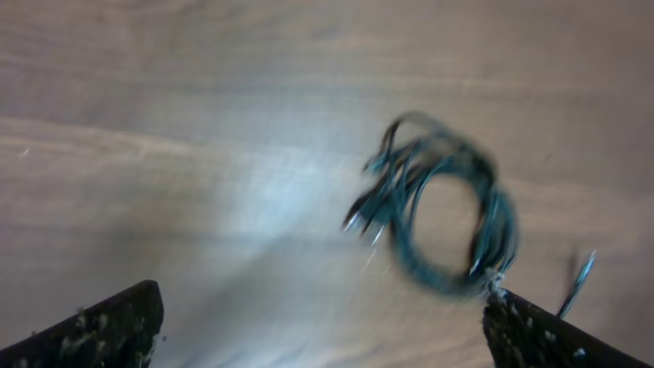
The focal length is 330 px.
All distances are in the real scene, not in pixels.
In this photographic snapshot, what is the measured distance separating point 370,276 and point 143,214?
0.627 feet

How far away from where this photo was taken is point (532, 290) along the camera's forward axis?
0.349m

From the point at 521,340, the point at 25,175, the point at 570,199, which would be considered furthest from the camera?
the point at 570,199

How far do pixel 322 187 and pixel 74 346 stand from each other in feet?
0.757

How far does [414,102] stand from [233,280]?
0.230 metres

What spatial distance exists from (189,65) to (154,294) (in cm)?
22.0

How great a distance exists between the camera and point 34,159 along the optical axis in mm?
227

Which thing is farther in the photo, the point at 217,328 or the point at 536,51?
the point at 536,51

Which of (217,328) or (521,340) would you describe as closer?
(521,340)

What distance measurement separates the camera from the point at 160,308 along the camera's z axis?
9.7cm

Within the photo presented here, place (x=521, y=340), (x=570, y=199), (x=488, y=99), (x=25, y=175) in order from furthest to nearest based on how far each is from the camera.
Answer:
(x=570, y=199) → (x=488, y=99) → (x=25, y=175) → (x=521, y=340)

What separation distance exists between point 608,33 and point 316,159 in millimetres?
426

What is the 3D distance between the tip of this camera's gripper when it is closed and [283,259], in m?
0.184

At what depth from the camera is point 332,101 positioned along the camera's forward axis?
298mm

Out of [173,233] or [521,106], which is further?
[521,106]

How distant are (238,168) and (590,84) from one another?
0.429 metres

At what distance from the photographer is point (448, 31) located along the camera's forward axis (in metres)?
0.343

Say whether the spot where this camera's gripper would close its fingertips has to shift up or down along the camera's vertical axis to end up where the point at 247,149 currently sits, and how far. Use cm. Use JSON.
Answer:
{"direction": "up", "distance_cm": 6.2}

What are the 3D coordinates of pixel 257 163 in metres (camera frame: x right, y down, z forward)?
(-0.059, -0.018, 0.273)

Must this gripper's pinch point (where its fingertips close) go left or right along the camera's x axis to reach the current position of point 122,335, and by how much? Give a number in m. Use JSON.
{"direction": "left", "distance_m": 0.048}

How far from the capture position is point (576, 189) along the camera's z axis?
0.380 m

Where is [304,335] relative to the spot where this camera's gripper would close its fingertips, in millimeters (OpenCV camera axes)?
(-19, 91, 178)

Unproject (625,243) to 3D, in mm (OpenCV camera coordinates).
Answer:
(360, 72, 398)

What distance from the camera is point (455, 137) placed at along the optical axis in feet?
1.098

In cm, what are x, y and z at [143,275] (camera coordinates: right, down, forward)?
(-13.6, 6.7, 24.2)

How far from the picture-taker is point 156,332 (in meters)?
0.094

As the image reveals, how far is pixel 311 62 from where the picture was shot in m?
0.294
